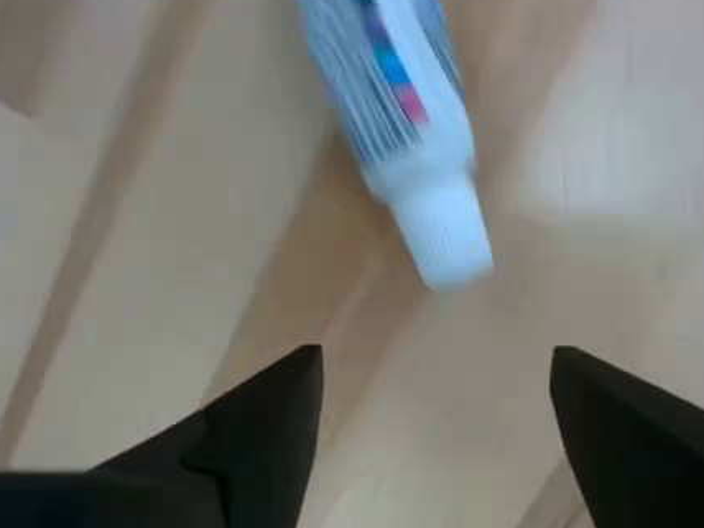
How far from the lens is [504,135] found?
0.376 feet

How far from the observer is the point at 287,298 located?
125 millimetres

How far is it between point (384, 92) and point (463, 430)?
8.2 cm

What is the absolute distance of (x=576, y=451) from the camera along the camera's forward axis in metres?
0.091

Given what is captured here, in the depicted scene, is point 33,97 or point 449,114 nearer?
point 449,114

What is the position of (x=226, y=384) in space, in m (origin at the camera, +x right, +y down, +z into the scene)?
(-0.030, 0.029, 0.131)

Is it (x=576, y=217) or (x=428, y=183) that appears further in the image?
(x=576, y=217)

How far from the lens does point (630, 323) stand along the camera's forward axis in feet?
0.397

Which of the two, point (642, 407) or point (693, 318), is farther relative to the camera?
point (693, 318)

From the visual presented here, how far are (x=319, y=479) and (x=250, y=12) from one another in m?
0.109

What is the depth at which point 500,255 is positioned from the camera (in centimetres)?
12.0

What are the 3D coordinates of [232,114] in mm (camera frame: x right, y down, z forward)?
(-25, -32, 118)

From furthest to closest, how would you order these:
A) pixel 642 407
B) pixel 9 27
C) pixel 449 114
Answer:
pixel 9 27, pixel 449 114, pixel 642 407

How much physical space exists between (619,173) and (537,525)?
9.1 centimetres

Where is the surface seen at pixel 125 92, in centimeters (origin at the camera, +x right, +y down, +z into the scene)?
(-4.8, -3.7, 11.8)

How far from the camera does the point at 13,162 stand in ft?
0.403

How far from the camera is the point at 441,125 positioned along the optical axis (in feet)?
0.306

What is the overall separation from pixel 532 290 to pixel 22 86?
0.120m

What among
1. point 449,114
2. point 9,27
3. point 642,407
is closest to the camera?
point 642,407

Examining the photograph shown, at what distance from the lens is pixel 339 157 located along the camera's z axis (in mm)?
118

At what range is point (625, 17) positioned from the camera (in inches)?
4.25

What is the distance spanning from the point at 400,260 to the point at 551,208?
36mm

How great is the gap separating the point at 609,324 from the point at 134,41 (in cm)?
12.3
